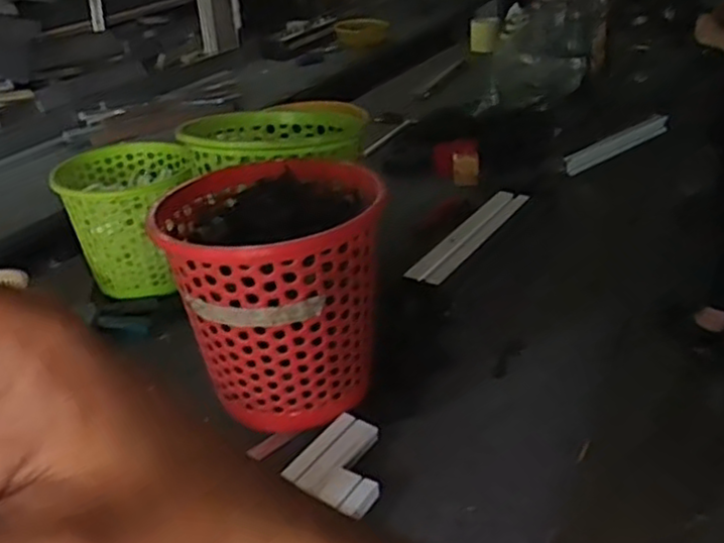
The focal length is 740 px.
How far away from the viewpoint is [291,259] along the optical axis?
28.43 inches

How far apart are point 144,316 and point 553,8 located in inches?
66.75

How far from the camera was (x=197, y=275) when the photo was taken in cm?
74.7

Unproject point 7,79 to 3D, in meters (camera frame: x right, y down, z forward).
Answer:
(-1.137, -0.616, 2.373)

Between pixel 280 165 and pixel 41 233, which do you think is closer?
pixel 280 165

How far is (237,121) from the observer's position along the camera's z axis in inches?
46.33

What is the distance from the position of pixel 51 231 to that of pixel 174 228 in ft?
2.997

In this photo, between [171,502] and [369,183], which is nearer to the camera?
[171,502]

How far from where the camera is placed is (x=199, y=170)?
1003 mm

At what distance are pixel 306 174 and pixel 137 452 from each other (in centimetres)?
75.9

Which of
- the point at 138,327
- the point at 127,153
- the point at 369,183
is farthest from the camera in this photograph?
the point at 127,153

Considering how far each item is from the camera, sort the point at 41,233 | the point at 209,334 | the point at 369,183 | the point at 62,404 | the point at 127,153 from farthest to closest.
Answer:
1. the point at 41,233
2. the point at 127,153
3. the point at 369,183
4. the point at 209,334
5. the point at 62,404

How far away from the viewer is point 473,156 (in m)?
1.557

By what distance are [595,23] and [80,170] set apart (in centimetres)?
142.2

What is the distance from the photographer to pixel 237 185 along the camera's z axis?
936mm

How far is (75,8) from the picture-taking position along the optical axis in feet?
8.440

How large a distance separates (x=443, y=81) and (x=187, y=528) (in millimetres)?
2480

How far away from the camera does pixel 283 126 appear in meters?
1.176

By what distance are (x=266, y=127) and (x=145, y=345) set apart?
1.270 ft

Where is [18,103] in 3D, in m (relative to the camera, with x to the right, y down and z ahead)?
(-1.126, -0.551, 2.427)

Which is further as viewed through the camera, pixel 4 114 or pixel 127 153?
pixel 4 114

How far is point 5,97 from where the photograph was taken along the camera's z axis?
2.390m

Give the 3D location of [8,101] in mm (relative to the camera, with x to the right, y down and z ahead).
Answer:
(-1146, -551, 2399)
